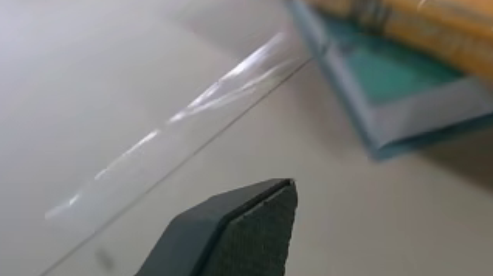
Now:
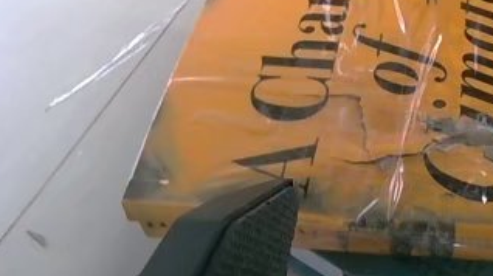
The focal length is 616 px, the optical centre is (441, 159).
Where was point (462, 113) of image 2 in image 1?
moved
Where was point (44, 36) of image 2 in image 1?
[185, 56]
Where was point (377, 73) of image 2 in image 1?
moved
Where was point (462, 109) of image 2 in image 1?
moved
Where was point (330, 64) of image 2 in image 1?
moved
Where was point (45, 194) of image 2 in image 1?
[137, 207]
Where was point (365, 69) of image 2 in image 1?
moved
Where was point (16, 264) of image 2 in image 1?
[85, 273]
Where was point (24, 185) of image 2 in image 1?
[120, 193]
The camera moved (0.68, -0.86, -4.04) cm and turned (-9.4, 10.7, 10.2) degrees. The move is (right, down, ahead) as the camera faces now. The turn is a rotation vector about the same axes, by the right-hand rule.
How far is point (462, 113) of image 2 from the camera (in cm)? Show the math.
Match in image 1: it moved, so can't triangulate
Depth by eye ≈ 22.5 cm
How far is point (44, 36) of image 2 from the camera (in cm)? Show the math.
Match in image 1: (185, 56)
Lens distortion: too large to triangulate
Depth by eye ≈ 31.4 cm
